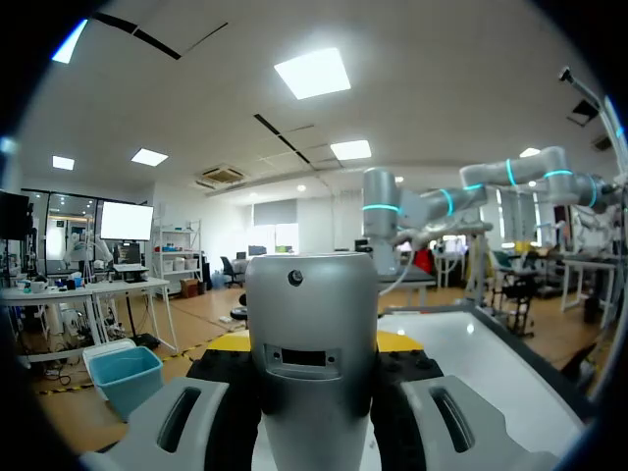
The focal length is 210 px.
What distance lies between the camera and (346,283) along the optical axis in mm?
68

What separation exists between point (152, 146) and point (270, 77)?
2.222 meters

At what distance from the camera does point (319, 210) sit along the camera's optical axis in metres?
5.327

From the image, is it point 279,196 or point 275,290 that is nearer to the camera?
point 275,290

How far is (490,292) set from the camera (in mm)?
2439

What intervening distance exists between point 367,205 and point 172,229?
475.9 cm

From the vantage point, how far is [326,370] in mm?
65

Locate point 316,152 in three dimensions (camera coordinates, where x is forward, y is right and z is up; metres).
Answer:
(3.317, -0.045, 1.541)

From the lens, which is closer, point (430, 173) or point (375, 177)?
point (375, 177)

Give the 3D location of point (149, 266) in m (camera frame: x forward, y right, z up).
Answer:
(3.484, -3.779, -0.526)

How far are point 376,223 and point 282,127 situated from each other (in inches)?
100.13

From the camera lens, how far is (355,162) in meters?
3.760

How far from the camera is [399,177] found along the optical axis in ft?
13.522

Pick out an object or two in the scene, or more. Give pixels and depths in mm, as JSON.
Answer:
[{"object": "probe", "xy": [312, 343], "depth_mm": 65}]

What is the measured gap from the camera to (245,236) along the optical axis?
19.351 feet

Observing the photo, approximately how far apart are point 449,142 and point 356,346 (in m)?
3.692

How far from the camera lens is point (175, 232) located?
3920mm

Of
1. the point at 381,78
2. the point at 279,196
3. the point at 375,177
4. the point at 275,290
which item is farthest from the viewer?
the point at 279,196
